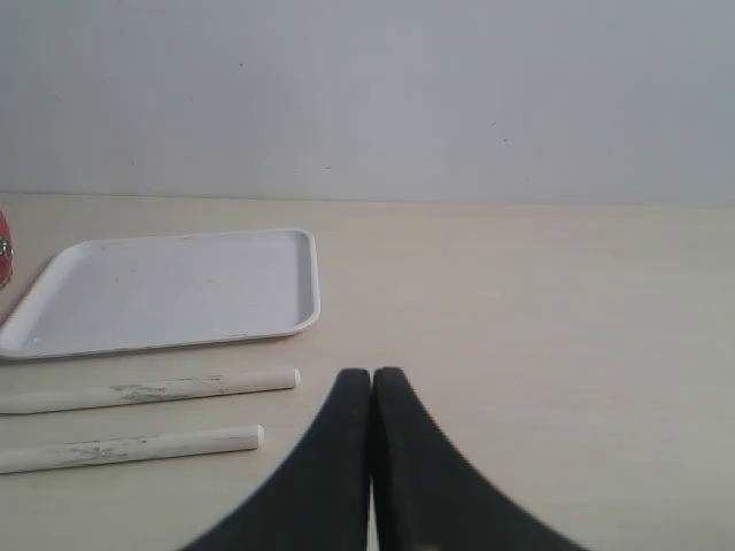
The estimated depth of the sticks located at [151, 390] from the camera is 41.4 cm.
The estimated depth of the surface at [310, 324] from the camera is 47.4 cm.
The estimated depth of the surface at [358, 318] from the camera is 49.1 cm.
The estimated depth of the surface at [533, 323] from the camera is 48.1 cm.
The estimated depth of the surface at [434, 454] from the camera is 8.3 cm.
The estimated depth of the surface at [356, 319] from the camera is 49.0 cm.
